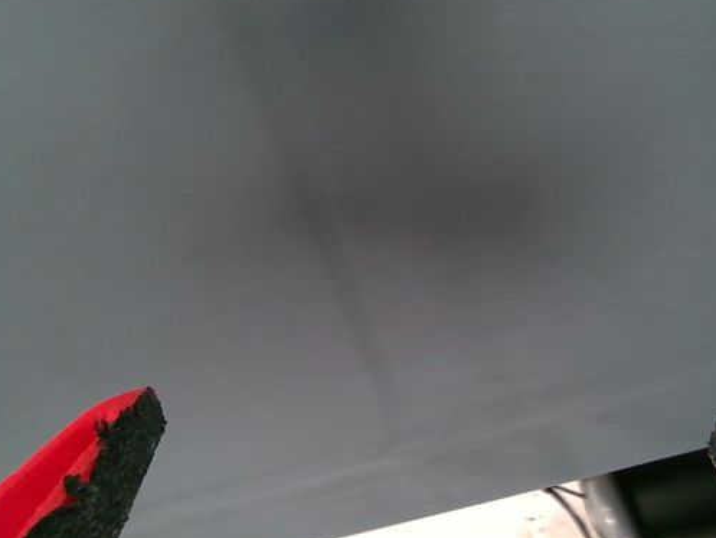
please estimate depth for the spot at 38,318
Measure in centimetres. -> approximately 19.6cm
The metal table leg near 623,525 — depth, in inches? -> approximately 19.9in
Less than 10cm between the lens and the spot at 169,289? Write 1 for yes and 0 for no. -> 0
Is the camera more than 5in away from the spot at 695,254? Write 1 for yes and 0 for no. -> 1
